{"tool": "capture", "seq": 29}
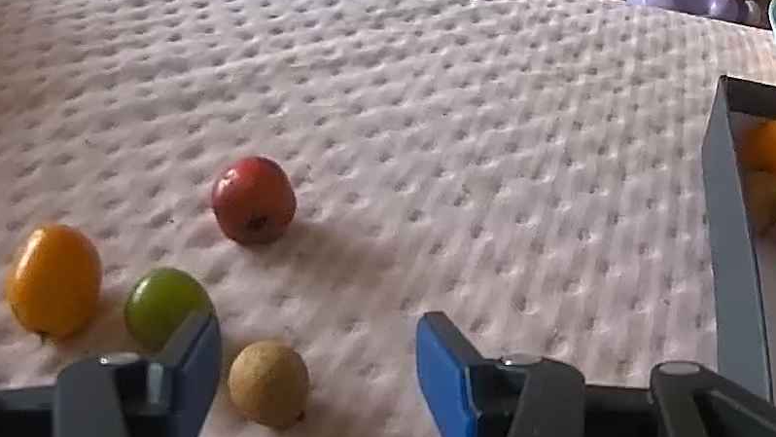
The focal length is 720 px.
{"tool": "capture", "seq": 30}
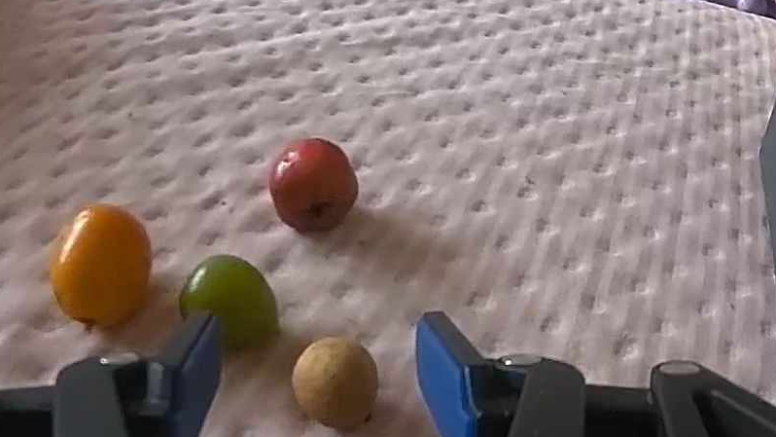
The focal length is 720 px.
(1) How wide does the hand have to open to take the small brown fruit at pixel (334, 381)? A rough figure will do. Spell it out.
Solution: Twenty-four millimetres
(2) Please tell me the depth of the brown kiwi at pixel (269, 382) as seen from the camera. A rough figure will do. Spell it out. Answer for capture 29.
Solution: One hundred ninety-six millimetres
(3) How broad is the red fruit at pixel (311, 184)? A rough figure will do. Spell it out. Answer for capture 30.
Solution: Thirty millimetres
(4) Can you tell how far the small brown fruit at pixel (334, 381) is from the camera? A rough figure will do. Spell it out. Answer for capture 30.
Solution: One hundred eighty-four millimetres
